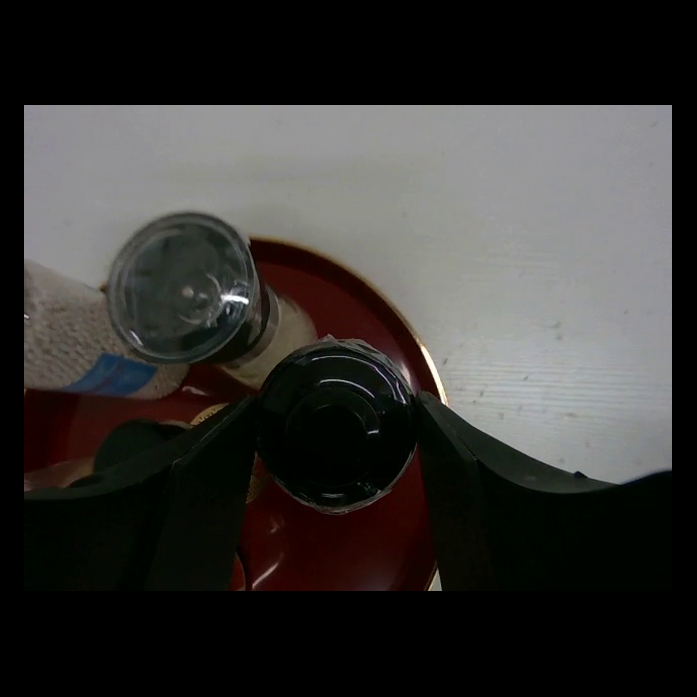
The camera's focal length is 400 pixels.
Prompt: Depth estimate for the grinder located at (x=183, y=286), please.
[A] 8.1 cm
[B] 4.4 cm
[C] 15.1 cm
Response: C

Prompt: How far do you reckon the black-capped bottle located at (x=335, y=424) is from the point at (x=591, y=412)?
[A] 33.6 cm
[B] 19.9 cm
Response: B

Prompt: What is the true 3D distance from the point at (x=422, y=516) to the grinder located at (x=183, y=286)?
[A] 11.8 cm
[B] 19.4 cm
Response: B

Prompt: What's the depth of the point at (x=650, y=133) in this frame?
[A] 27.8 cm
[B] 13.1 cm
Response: A

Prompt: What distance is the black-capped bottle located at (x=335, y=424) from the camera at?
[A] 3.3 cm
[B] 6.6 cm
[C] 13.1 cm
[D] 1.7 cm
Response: C

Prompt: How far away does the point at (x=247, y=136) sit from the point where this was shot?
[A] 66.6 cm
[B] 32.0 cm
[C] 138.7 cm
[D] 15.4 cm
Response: B

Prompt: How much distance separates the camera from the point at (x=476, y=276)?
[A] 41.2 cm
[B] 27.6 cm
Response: B

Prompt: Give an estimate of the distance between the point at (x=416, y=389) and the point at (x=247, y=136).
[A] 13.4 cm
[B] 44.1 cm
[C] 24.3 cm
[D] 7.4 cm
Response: C

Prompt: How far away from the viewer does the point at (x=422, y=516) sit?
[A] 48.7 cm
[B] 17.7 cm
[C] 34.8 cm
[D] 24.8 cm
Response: D

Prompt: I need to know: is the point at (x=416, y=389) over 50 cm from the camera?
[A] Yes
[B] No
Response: B

